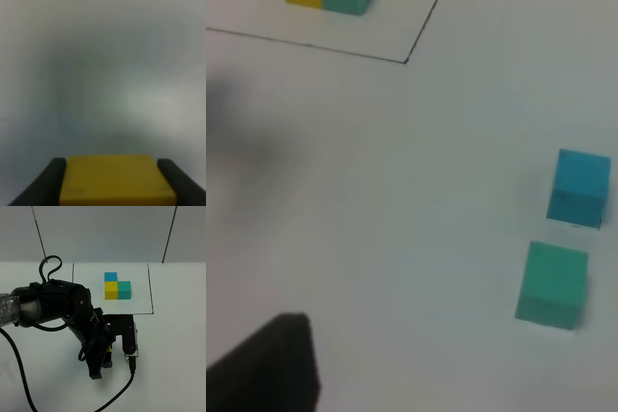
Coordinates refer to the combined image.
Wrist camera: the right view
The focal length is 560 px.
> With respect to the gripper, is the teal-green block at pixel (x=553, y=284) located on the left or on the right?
Right
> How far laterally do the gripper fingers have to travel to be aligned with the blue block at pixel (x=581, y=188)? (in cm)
7.0 cm right
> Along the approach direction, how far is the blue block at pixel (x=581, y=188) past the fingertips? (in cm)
26.5 cm
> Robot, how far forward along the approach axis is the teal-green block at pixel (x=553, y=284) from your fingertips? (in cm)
19.9 cm
